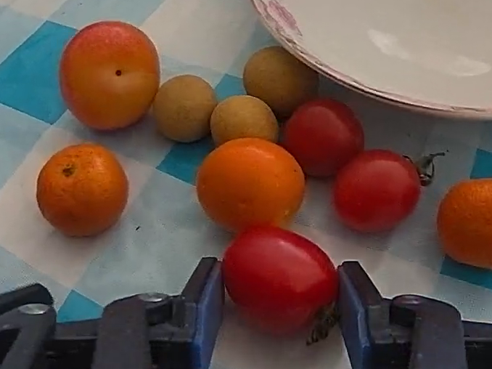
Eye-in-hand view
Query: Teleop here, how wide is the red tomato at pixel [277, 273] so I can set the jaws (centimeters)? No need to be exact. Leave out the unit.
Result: 3
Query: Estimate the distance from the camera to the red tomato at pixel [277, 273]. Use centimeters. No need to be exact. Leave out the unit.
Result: 13
